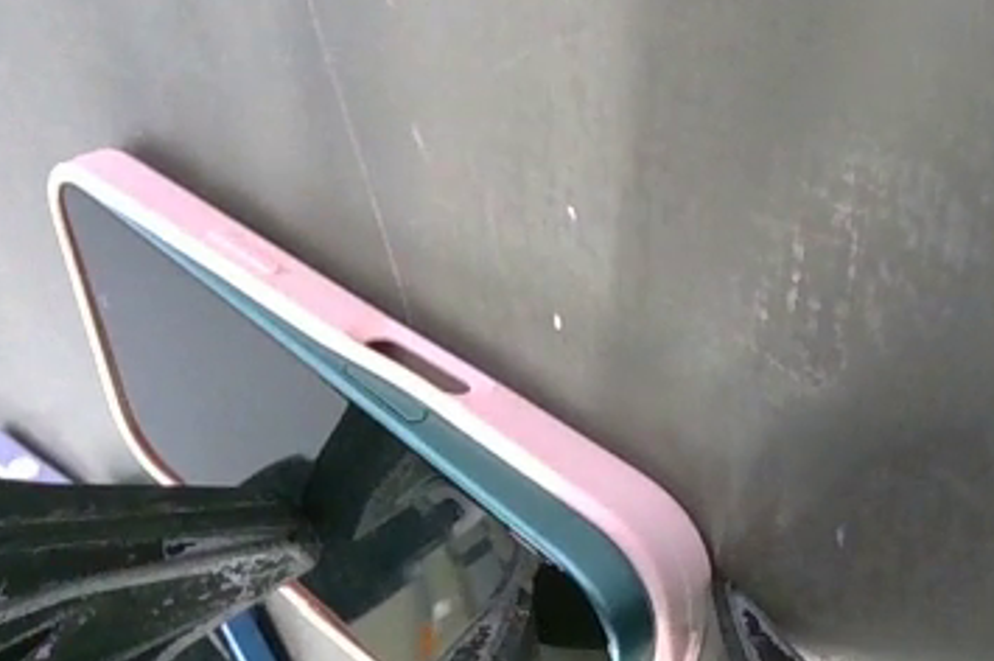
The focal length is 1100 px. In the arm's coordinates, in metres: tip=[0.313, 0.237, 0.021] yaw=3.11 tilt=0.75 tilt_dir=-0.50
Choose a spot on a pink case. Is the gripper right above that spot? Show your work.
Pink case: at (603, 488)
Going straight down, the gripper lands at: (627, 611)
Offset right in the picture ≈ -0.006 m
Offset up in the picture ≈ 0.017 m
Picture right, in the arm's axes = (cos(yaw), sin(yaw)) = (cos(3.11), sin(3.11)) = (-1.000, 0.032)
Picture up, in the arm's axes = (-sin(yaw), cos(yaw)) = (-0.032, -1.000)
Move = offset right × picture right + offset up × picture up = -0.006 × (-1.000, 0.032) + 0.017 × (-0.032, -1.000) = (0.005, -0.017) m
Goal = tip + move = (0.313, 0.237) + (0.005, -0.017) = (0.318, 0.220) m
Length of the move = √(0.005² + (-0.017)²) = 0.018 m
Lined up (within 0.02 m)? 0.018 < 0.02, so yes
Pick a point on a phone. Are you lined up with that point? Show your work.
Phone: at (242, 362)
Going straight down, the gripper lands at: (627, 611)
Offset right in the picture ≈ -0.085 m
Offset up in the picture ≈ 0.010 m
Picture right, in the arm's axes = (cos(yaw), sin(yaw)) = (cos(3.11), sin(3.11)) = (-1.000, 0.032)
Picture up, in the arm's axes = (-sin(yaw), cos(yaw)) = (-0.032, -1.000)
Move = offset right × picture right + offset up × picture up = -0.085 × (-1.000, 0.032) + 0.010 × (-0.032, -1.000) = (0.085, -0.013) m
Goal = tip + move = (0.313, 0.237) + (0.085, -0.013) = (0.398, 0.224) m
Length of the move = √(0.085² + (-0.013)²) = 0.086 m
Lined up (within 0.02 m)? 0.086 ≥ 0.02, so no
